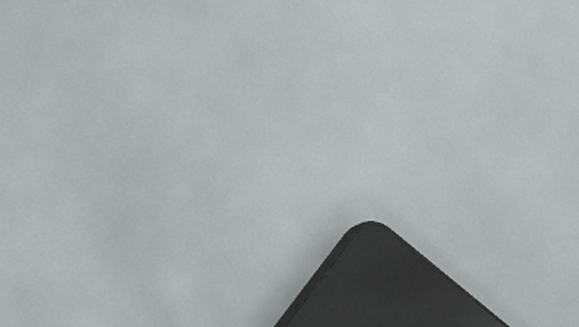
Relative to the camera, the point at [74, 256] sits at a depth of 148 mm.
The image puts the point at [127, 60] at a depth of 175 mm.
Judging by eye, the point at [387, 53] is 207 mm from the camera.
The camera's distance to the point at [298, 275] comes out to 168 mm.
